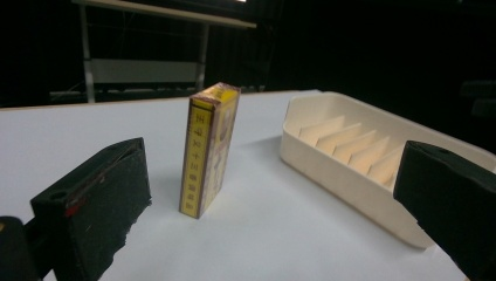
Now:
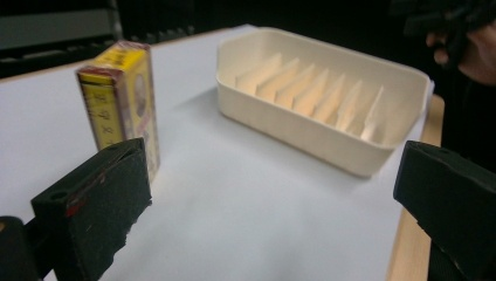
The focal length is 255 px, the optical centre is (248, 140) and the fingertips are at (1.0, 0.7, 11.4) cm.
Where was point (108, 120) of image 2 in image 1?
[200, 136]
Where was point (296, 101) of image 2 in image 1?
[353, 158]
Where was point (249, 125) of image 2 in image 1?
[305, 174]
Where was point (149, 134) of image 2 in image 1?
[221, 157]
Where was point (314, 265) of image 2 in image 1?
out of view
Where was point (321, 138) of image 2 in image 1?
[373, 197]
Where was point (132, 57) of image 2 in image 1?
[228, 95]
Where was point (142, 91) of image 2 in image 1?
[227, 121]
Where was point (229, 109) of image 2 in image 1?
[289, 155]
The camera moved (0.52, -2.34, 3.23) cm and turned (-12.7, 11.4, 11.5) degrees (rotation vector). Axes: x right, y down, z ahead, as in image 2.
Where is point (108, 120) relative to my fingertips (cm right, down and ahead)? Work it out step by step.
Same point in image 1: (200, 136)
Lens distortion: small
Without the rotation = (200, 136) rotated by (12.7, -11.4, -11.5) degrees = (137, 93)
Shift in x = 137 − 108 = 29 px
Pixels from centre = 137 − 248 = -111 px
Depth = (focal length × move right − pixels from centre × move ahead) / shift = (255 × 0.52 − (-111) × 3.23) / 29 = (132.6 − (-358.53)) / 29 = 491.13 / 29 = 16.9 cm
Right of the camera = (x − centre x) × depth / focal length = (108 − 248) × 16.9 / 255 = -9.3 cm
Down from the camera = (y − centre y) × depth / focal length = (120 − 140) × 16.9 / 255 = -1.3 cm
Offset = (right, down, depth) − fingertips = (-9.3, -1.3, 16.9) − (1.0, 0.7, 11.4) = (-10.3, -2.0, 5.5) cm
Would closing now pinch that exact spot? no
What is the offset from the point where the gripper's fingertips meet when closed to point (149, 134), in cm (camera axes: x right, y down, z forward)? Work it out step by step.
Same point in image 1: (221, 157)
Lens distortion: small
Without the rotation = (221, 157) rotated by (12.7, -11.4, -11.5) degrees = (166, 110)
Shift in y = 110 − 134 = -24 px
Pixels from centre = 110 − 140 = -30 px
Depth = (focal length × move down − pixels from centre × move ahead) / shift = (255 × (-2.34) − (-30) × 3.23) / (-24) = (-596.7 − (-96.9)) / (-24) = -499.8 / (-24) = 20.8 cm
Right of the camera = (x − centre x) × depth / focal length = (149 − 248) × 20.8 / 255 = -8.1 cm
Down from the camera = (y − centre y) × depth / focal length = (134 − 140) × 20.8 / 255 = -0.5 cm
Offset = (right, down, depth) − fingertips = (-8.1, -0.5, 20.8) − (1.0, 0.7, 11.4) = (-9.1, -1.2, 9.4) cm
Would closing now pinch that exact spot? no
